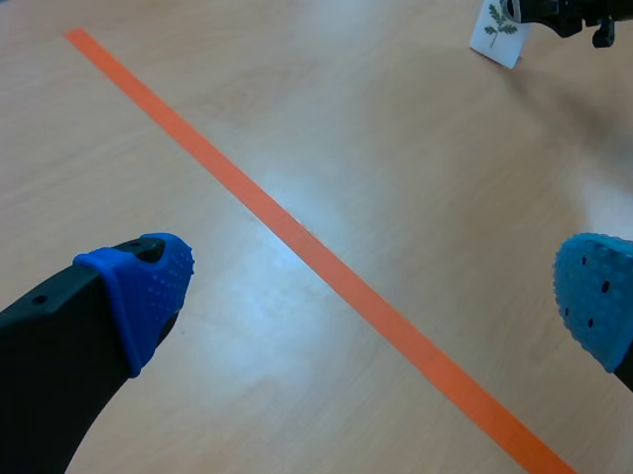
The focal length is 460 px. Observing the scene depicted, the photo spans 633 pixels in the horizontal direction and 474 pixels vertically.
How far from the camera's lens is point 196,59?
435mm

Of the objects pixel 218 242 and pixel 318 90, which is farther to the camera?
pixel 318 90

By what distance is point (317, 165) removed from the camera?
0.36m

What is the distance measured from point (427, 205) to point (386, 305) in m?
0.09

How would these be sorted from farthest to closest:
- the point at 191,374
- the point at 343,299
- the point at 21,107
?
the point at 21,107 → the point at 343,299 → the point at 191,374

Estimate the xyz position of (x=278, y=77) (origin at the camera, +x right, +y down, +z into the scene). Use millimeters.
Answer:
(-36, -149, 428)

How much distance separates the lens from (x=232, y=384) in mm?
267

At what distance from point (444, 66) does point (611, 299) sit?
42.2 centimetres

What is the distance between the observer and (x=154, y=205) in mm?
337

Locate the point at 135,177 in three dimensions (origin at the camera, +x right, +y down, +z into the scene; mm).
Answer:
(-136, -45, 351)

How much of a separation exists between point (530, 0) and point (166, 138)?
34.7 cm

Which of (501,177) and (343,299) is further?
(501,177)

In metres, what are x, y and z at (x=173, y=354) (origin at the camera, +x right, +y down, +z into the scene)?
(-0.085, 0.070, 0.275)

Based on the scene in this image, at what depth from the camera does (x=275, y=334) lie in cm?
28.5

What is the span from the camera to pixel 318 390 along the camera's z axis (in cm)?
26.6

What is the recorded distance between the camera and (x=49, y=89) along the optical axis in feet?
1.33

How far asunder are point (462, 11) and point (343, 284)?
1.325 feet

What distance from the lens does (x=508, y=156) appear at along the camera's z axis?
1.265 feet

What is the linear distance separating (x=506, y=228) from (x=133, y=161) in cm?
28.9

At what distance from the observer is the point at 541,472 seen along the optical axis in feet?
0.80

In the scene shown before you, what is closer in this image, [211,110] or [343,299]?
[343,299]

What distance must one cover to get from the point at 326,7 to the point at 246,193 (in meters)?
0.29

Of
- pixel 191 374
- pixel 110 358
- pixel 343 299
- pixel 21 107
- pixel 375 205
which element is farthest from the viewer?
pixel 21 107
